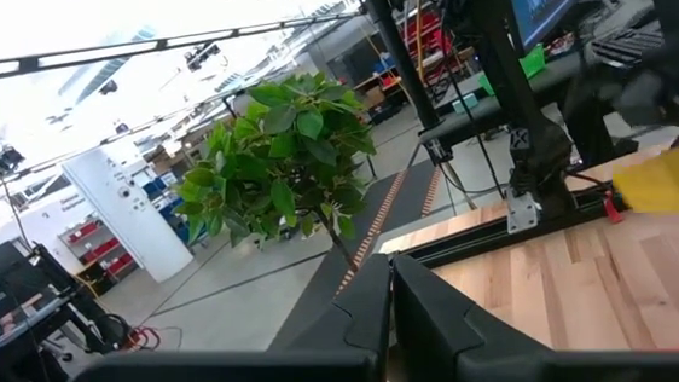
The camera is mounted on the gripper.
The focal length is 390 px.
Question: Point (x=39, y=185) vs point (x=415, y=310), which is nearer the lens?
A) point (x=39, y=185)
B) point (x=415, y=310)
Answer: B) point (x=415, y=310)

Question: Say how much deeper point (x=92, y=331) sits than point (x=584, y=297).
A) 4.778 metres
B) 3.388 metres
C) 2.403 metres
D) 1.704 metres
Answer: C) 2.403 metres

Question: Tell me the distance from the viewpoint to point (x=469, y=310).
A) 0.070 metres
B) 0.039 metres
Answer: A) 0.070 metres

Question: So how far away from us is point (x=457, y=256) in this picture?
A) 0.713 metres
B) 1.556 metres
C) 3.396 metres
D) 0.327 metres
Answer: A) 0.713 metres

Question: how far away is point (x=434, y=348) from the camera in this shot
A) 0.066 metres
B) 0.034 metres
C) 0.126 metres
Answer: A) 0.066 metres

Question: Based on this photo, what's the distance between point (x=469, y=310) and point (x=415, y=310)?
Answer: 0.012 metres

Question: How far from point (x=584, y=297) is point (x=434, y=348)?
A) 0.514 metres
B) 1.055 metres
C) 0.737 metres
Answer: A) 0.514 metres

